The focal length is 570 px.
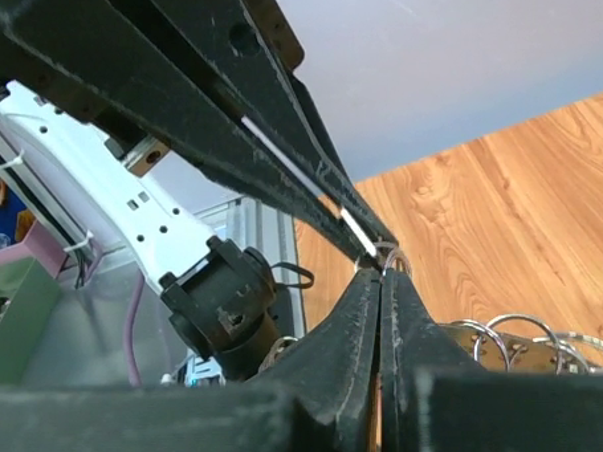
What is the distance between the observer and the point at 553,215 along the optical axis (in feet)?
1.869

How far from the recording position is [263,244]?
725mm

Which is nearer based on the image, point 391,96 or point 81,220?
point 391,96

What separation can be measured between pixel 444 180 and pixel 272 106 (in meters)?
0.549

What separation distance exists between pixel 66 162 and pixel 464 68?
19.33 inches

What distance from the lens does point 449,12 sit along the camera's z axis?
0.674 metres

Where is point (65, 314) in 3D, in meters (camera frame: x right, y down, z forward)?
(-0.295, 0.112, 0.770)

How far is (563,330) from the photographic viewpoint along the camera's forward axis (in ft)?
1.530

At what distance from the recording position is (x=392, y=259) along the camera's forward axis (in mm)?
185

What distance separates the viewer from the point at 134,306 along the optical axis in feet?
2.353

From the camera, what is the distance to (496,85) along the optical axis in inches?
28.79

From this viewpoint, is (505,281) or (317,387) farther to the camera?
(505,281)

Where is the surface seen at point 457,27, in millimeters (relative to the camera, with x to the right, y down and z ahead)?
(195, -248, 684)

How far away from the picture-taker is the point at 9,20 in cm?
13.4

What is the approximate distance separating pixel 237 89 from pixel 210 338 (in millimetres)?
332

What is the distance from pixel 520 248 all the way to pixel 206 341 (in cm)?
31.5

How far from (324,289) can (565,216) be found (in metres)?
0.268

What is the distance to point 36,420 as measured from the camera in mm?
36

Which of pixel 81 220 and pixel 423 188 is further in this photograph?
pixel 81 220

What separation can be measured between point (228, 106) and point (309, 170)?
1.17 inches

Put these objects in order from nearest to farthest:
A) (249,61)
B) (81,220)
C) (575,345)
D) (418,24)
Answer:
(249,61)
(575,345)
(418,24)
(81,220)

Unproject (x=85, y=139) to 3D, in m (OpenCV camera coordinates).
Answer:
(-0.164, -0.067, 0.464)

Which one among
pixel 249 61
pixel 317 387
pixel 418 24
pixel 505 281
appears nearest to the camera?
pixel 317 387
